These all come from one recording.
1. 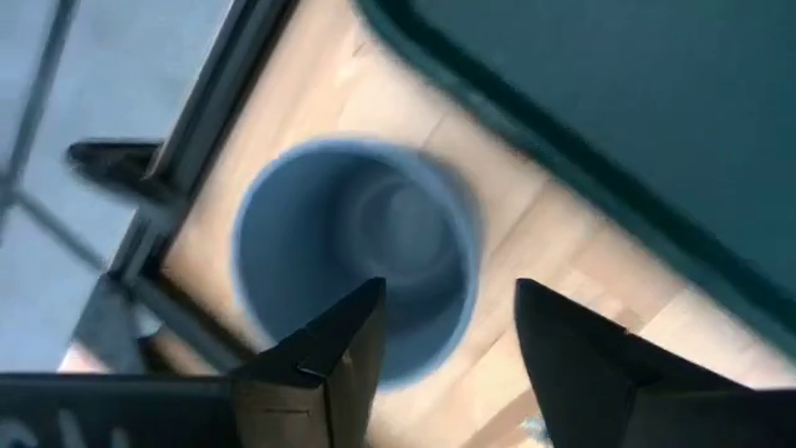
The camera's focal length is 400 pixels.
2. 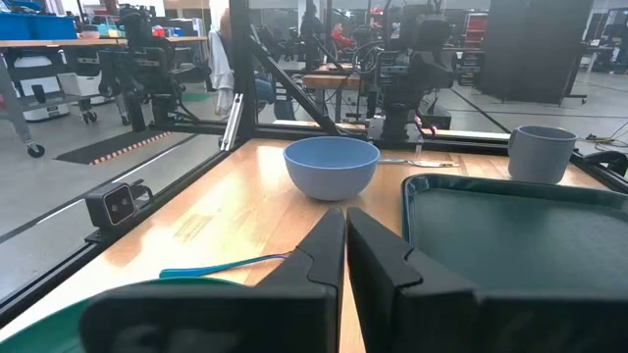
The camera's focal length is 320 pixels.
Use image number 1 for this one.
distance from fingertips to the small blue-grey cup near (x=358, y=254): 12.1 cm
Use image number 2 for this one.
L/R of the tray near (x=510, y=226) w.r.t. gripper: Right
